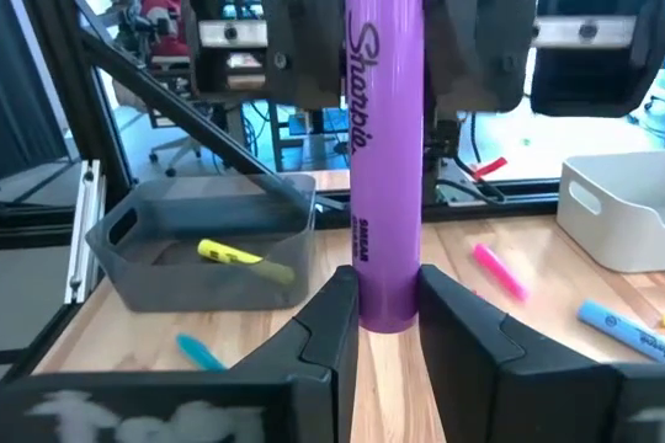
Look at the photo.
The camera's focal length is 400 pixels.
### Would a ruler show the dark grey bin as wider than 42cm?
no

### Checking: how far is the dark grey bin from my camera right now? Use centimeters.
roughly 46.5cm

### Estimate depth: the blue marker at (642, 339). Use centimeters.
roughly 31.4cm

